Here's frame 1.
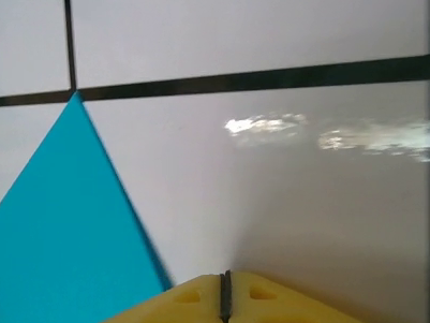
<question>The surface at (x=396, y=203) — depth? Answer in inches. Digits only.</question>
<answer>2.8</answer>
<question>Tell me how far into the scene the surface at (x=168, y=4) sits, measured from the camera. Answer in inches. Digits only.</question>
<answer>3.8</answer>
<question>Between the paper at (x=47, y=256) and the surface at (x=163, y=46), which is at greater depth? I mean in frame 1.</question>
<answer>paper at (x=47, y=256)</answer>
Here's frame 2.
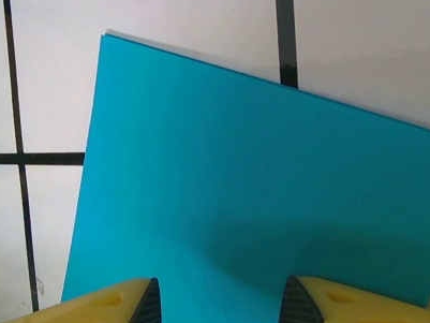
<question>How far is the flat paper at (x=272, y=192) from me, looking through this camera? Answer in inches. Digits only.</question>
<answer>3.7</answer>
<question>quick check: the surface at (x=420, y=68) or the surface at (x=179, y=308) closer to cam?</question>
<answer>surface at (x=420, y=68)</answer>
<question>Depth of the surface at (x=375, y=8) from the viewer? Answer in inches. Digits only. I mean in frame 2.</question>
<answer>3.0</answer>
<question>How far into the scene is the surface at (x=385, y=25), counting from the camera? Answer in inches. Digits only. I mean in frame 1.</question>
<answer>2.7</answer>
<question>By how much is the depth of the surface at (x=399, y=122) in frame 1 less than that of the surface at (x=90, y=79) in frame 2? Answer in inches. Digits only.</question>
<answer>2.0</answer>
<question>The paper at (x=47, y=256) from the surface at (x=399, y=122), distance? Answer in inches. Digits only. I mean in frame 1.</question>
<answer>5.0</answer>
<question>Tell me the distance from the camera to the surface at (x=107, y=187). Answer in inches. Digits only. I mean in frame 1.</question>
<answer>4.8</answer>
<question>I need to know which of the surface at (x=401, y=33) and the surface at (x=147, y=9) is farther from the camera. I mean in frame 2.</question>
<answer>surface at (x=147, y=9)</answer>
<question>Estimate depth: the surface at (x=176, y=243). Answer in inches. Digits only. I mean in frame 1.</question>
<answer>4.2</answer>
